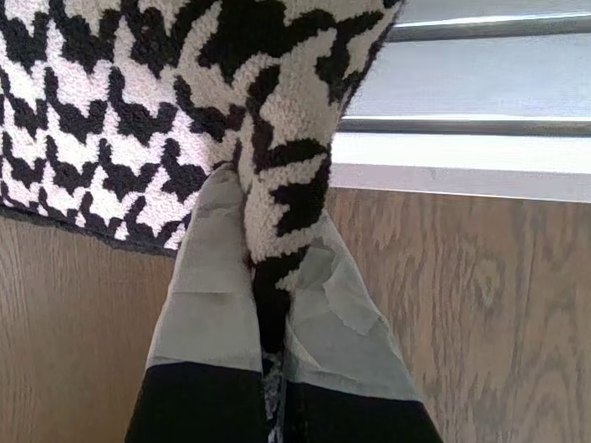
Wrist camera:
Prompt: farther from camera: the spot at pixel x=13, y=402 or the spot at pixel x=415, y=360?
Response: the spot at pixel x=13, y=402

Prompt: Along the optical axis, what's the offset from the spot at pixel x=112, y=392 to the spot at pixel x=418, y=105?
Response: around -194 mm

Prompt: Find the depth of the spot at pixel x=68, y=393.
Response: around 473 mm

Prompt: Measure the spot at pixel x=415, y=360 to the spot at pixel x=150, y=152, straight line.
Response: around 284 mm

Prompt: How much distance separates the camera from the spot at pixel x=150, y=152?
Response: around 138 mm

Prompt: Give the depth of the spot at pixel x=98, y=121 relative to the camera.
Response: around 138 mm

